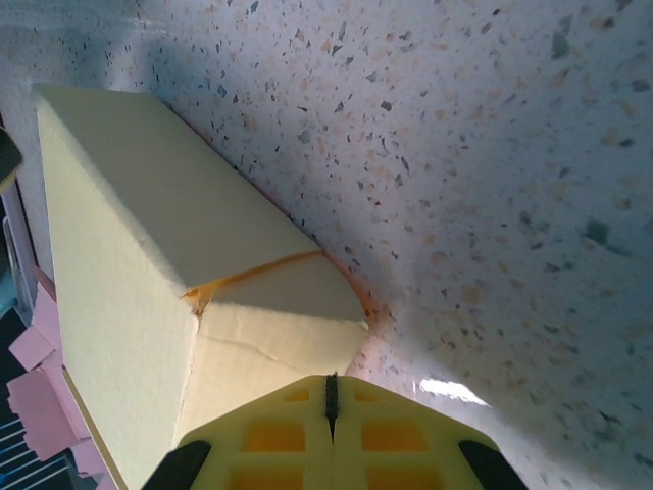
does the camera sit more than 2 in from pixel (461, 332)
Yep.
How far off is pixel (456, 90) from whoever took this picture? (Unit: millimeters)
77 mm.
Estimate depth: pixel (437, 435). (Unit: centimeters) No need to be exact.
6 cm.
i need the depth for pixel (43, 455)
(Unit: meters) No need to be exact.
Its depth is about 0.43 m.
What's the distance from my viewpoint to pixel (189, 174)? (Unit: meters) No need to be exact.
0.12 m, roughly.
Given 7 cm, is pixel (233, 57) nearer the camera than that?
Nope.
